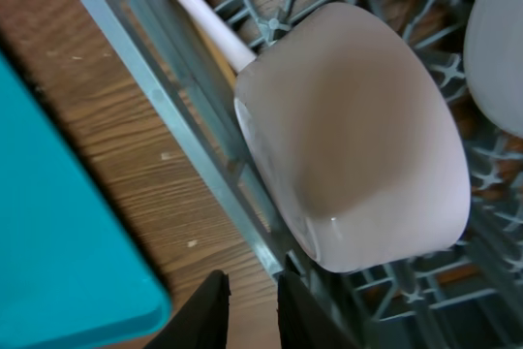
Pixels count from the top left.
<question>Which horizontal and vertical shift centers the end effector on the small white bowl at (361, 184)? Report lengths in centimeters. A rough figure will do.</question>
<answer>right 4 / up 2</answer>
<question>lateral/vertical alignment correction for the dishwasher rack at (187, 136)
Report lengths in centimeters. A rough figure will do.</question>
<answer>left 3 / up 3</answer>
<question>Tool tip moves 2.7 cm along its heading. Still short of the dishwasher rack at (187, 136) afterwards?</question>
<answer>yes</answer>
